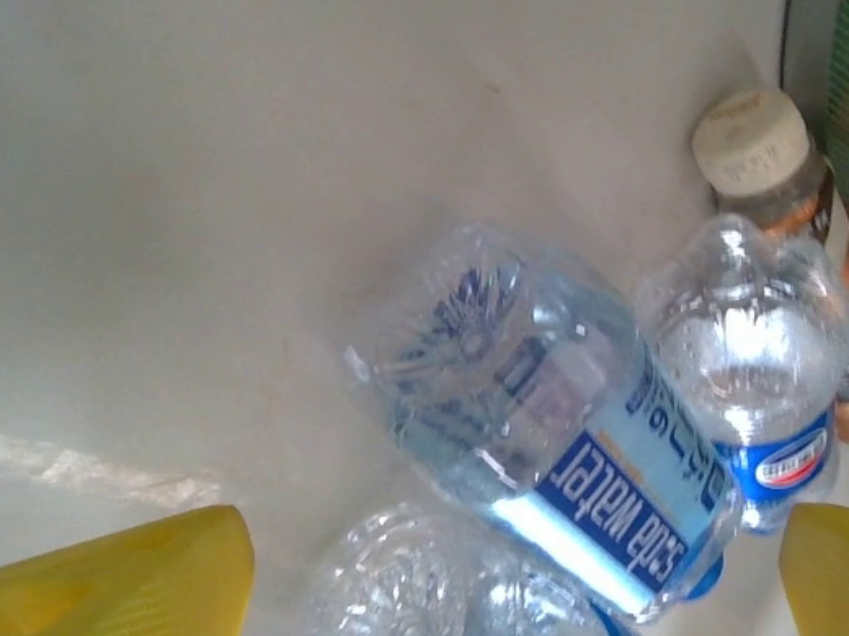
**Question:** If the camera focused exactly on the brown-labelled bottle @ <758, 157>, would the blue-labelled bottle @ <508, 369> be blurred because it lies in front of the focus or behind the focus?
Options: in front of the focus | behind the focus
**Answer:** in front of the focus

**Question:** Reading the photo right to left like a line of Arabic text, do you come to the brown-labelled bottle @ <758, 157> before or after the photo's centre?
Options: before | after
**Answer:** before

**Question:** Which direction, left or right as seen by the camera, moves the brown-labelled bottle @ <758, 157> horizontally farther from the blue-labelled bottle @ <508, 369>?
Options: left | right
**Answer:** right

